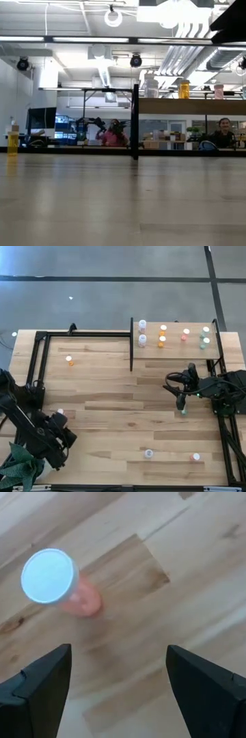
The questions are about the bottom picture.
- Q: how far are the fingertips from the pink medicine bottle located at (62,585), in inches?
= 1.8
